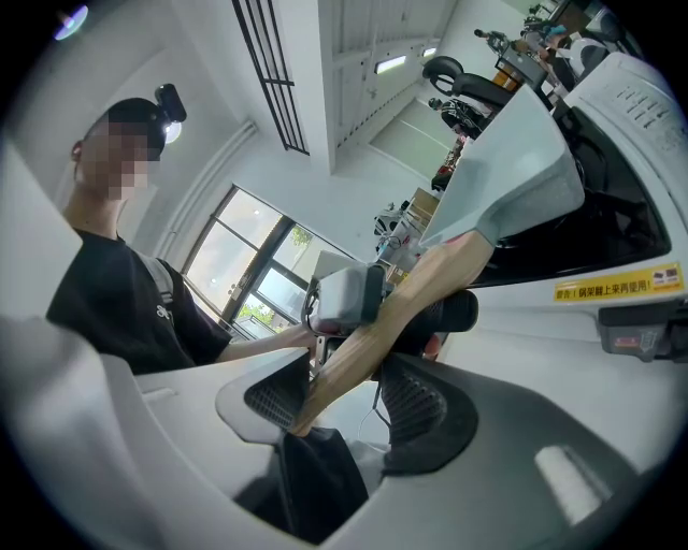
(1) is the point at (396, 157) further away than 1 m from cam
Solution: Yes.
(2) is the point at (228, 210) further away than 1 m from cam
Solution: Yes.
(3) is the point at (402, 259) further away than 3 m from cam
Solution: No.
